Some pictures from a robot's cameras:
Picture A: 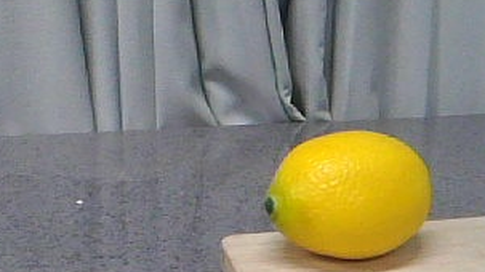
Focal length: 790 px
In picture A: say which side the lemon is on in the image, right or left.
right
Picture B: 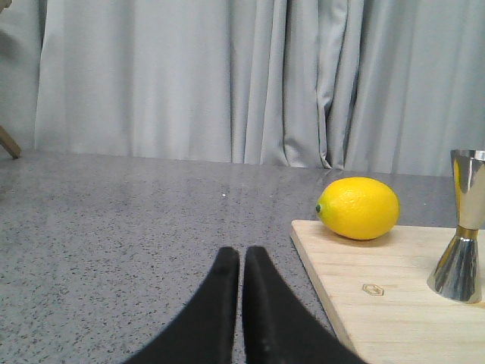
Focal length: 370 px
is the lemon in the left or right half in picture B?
right
